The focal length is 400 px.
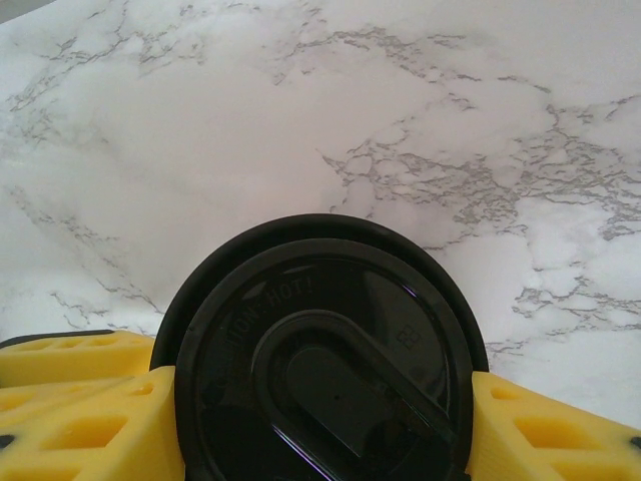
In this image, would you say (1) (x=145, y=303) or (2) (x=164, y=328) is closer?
(2) (x=164, y=328)

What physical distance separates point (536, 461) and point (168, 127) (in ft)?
0.71

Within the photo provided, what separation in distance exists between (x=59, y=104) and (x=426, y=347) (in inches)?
10.58

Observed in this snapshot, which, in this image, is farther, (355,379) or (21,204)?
(21,204)

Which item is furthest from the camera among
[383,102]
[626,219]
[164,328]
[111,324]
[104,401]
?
[111,324]

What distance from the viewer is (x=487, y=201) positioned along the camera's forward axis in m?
0.16

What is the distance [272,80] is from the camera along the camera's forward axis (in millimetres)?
193

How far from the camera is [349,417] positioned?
87 millimetres

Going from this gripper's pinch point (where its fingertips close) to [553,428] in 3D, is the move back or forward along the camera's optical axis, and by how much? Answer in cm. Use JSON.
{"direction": "back", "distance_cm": 2.3}

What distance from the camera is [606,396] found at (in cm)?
14.5

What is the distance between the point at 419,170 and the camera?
168 millimetres

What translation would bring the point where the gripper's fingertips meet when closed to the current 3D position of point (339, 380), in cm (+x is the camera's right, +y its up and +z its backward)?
(0.4, 0.5, 0.5)

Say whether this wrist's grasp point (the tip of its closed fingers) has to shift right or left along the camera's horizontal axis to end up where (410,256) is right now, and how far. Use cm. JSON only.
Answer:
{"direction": "right", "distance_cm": 2.3}

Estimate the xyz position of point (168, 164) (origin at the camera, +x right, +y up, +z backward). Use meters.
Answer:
(-0.083, 0.043, -0.216)

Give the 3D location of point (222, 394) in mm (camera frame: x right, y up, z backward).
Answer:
(-22, -34, -88)

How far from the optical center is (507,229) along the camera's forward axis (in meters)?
0.16

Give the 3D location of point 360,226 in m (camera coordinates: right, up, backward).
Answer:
(0.010, 0.004, -0.103)

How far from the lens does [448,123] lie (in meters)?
0.16

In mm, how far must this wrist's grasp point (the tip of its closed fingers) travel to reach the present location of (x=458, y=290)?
43

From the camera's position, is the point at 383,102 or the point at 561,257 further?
the point at 383,102

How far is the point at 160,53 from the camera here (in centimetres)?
21.8

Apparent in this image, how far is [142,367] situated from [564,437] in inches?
4.83

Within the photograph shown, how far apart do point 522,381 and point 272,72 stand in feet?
0.58

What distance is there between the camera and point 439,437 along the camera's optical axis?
0.275 ft

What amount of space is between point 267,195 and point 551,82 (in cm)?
12.9

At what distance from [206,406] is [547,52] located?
0.17 m

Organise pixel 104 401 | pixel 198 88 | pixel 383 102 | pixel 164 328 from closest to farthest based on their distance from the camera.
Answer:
pixel 104 401
pixel 164 328
pixel 383 102
pixel 198 88
